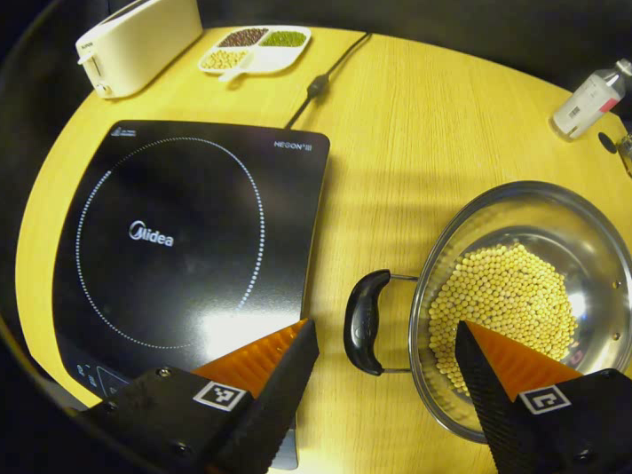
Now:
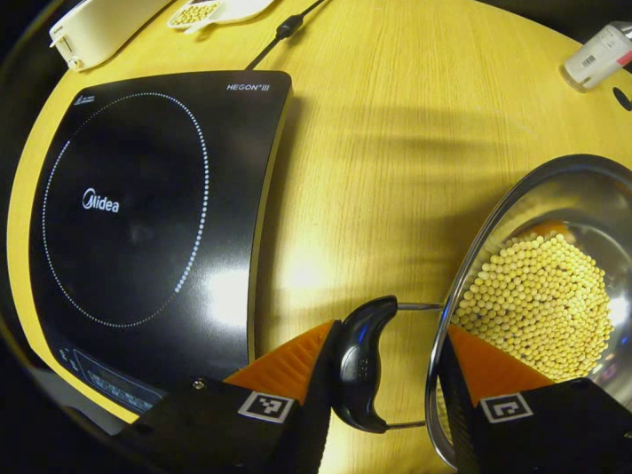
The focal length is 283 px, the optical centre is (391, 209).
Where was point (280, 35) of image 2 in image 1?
[311, 96]
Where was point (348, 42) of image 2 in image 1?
[367, 105]
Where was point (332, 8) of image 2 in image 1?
[351, 68]
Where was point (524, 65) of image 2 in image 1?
[518, 121]
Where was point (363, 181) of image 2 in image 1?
[387, 231]
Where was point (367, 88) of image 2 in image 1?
[387, 150]
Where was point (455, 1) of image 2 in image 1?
[457, 60]
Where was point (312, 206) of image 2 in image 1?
[344, 252]
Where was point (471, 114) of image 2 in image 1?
[474, 171]
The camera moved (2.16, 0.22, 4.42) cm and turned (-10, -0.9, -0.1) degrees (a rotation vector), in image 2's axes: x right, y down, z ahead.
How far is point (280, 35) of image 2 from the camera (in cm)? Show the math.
Match in image 1: (311, 96)
Lens distortion: too large to triangulate
Depth ≈ 21.7 cm
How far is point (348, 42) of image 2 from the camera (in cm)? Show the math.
Match in image 1: (367, 105)
Lens distortion: too large to triangulate
Depth ≈ 24.7 cm
